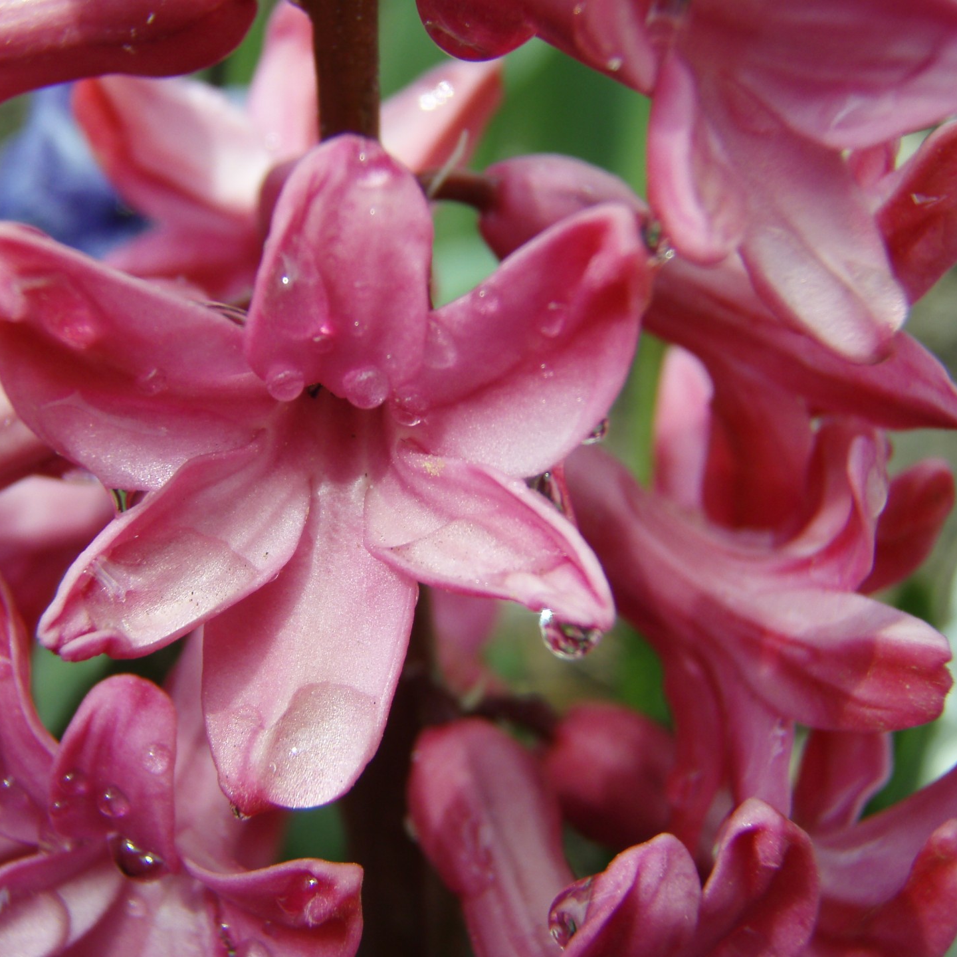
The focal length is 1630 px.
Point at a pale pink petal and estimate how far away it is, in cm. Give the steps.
Position in the image: (307, 664)
Opposite edges: (254, 812), (363, 480)
Apparent span = √((363 - 254)² + (812 - 480)²) = 349 px
Physical span ≈ 1.6 cm
Distance = focal length × physical span / apparent span = 1630 × 1.6 / 349 = 7.5 cm
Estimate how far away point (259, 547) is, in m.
0.079
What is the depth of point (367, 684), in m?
0.075
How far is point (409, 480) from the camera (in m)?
0.079
